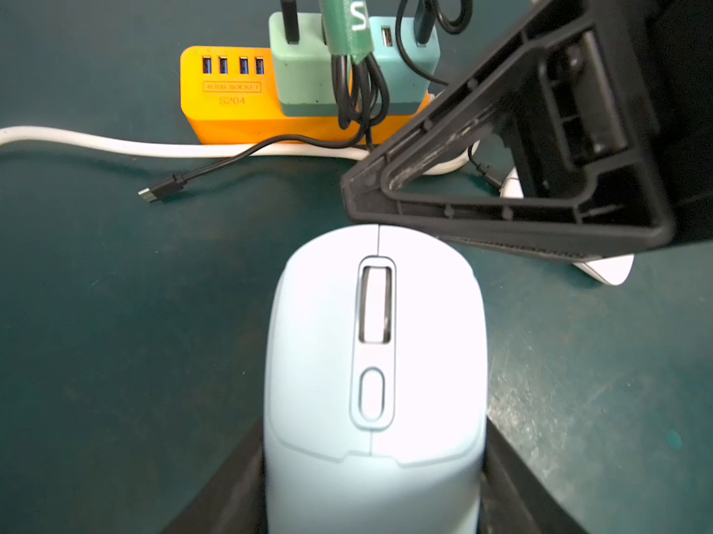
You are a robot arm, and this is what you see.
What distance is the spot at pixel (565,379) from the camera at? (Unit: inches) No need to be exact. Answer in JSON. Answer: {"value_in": 8}
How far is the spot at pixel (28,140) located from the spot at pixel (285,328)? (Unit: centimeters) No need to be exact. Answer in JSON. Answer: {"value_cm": 23}
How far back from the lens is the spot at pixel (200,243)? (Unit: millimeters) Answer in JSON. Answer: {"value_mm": 191}
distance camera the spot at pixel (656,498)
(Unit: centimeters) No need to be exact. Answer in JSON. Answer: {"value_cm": 19}
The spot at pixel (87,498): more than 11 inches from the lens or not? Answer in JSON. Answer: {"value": false}
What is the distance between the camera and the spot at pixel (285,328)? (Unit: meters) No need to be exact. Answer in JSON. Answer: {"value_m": 0.08}
